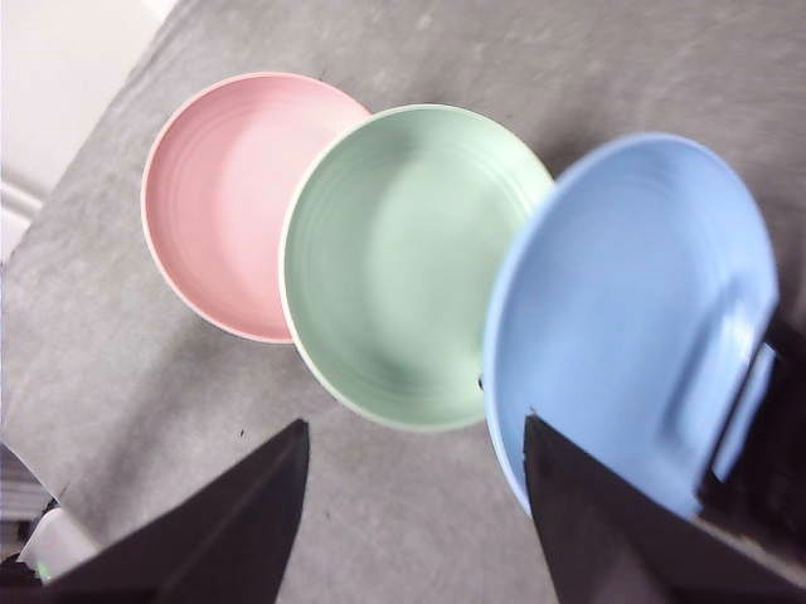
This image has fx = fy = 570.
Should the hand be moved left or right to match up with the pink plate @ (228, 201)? Left
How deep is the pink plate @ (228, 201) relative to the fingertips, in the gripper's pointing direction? 0.328 metres
